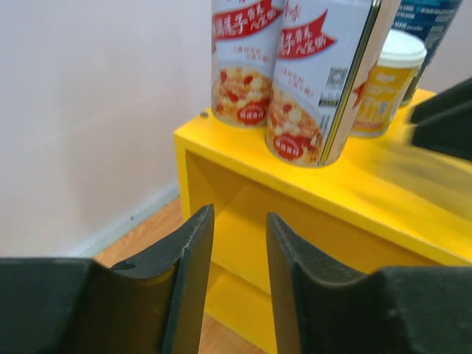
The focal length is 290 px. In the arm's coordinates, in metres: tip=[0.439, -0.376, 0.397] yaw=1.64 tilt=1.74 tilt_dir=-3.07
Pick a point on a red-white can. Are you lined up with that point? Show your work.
Red-white can: at (245, 25)
Where the gripper would land, going straight down: (237, 245)
Error right in the picture ≈ -0.001 m
Error up in the picture ≈ 0.114 m
Picture right, in the arm's axes = (cos(yaw), sin(yaw)) = (cos(1.64), sin(1.64)) = (-0.069, 0.998)
Picture up, in the arm's axes = (-sin(yaw), cos(yaw)) = (-0.998, -0.069)
Move = error right * picture right + error up * picture up = -0.001 * (-0.069, 0.998) + 0.114 * (-0.998, -0.069) = (-0.114, -0.009) m
Target = tip + move = (0.439, -0.376) + (-0.114, -0.009) = (0.325, -0.385) m
Distance to move = sqrt((-0.114)^2 + (-0.009)^2) = 0.114 m
Lined up (within 0.02 m)? 0.114 >= 0.02, so no
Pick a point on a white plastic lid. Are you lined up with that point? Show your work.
White plastic lid: at (403, 51)
Where the gripper would land, going straight down: (237, 245)
Error right in the picture ≈ 0.115 m
Error up in the picture ≈ 0.118 m
Picture right, in the arm's axes = (cos(yaw), sin(yaw)) = (cos(1.64), sin(1.64)) = (-0.069, 0.998)
Picture up, in the arm's axes = (-sin(yaw), cos(yaw)) = (-0.998, -0.069)
Move = error right * picture right + error up * picture up = 0.115 * (-0.069, 0.998) + 0.118 * (-0.998, -0.069) = (-0.126, 0.107) m
Target = tip + move = (0.439, -0.376) + (-0.126, 0.107) = (0.313, -0.269) m
Distance to move = sqrt((-0.126)^2 + 0.107^2) = 0.165 m
Lined up (within 0.02 m)? 0.165 >= 0.02, so no
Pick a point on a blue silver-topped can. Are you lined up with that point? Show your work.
Blue silver-topped can: at (426, 18)
Where the gripper would land, going straight down: (237, 245)
Error right in the picture ≈ 0.150 m
Error up in the picture ≈ 0.169 m
Picture right, in the arm's axes = (cos(yaw), sin(yaw)) = (cos(1.64), sin(1.64)) = (-0.069, 0.998)
Picture up, in the arm's axes = (-sin(yaw), cos(yaw)) = (-0.998, -0.069)
Move = error right * picture right + error up * picture up = 0.150 * (-0.069, 0.998) + 0.169 * (-0.998, -0.069) = (-0.179, 0.138) m
Target = tip + move = (0.439, -0.376) + (-0.179, 0.138) = (0.260, -0.238) m
Distance to move = sqrt((-0.179)^2 + 0.138^2) = 0.226 m
Lined up (within 0.02 m)? 0.226 >= 0.02, so no
